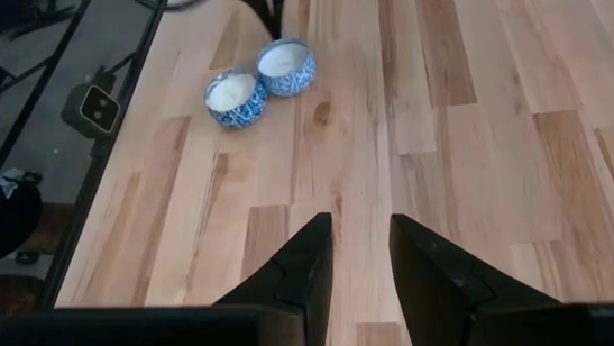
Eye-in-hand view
Operator: Quick one: depth of pixel column 264, row 188? [cm] Round it.
Robot: Close to 36 centimeters.
Operator: Pixel column 356, row 184: more than 10 centimeters from the lens or not? (Y/N)
Robot: Y
Operator: How far away does pixel column 468, row 76 sit from the point where this was shot? [cm] Round it.
Robot: The depth is 35 centimeters.
Operator: How far is pixel column 441, row 221 from me, looking through this camera? [cm] Round it.
Robot: Around 29 centimeters.
Operator: Guess how far pixel column 275, row 123 is from the lens. [cm] Round it.
Robot: I'd estimate 39 centimeters.
Operator: Tell me how far into the scene pixel column 90, row 11 sits, measured from the camera. [cm] Round it.
Robot: 230 centimeters.
Operator: Where along the depth axis is pixel column 209, row 5, counting from the camera? [cm] Round it.
Robot: It's about 52 centimeters away.
